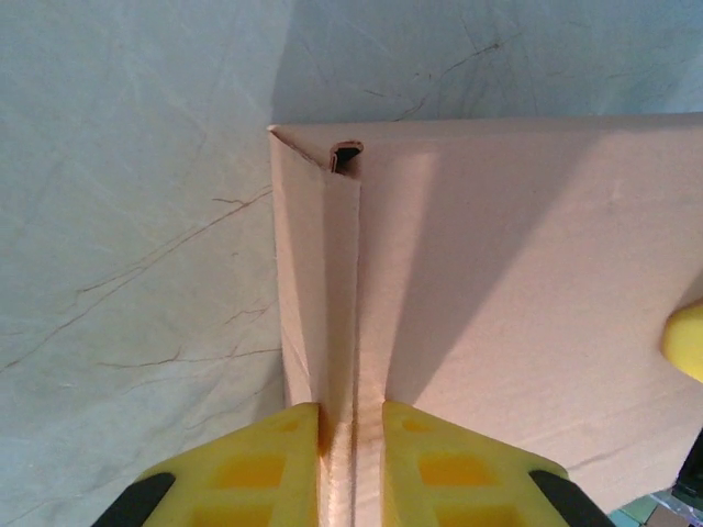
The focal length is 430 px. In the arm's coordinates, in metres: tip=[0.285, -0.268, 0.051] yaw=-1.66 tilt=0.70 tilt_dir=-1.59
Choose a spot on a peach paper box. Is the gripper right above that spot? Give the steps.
Peach paper box: pixel (527, 296)
Spot straight below the gripper: (348, 428)
Offset right in the image: about 0.044 m
Offset up in the image: about 0.022 m
Image right, in the arm's axes = (cos(yaw), sin(yaw)) = (cos(-1.66), sin(-1.66)) = (-0.089, -0.996)
Image up, in the arm's axes = (-sin(yaw), cos(yaw)) = (0.996, -0.089)
Move = offset right * image right + offset up * image up = 0.044 * (-0.089, -0.996) + 0.022 * (0.996, -0.089) = (0.018, -0.046) m
New position = tip + move = (0.285, -0.268) + (0.018, -0.046) = (0.303, -0.314) m
Distance to move = sqrt(0.018^2 + (-0.046)^2) = 0.049 m
Lined up (within 0.02 m)? 0.049 >= 0.02, so no
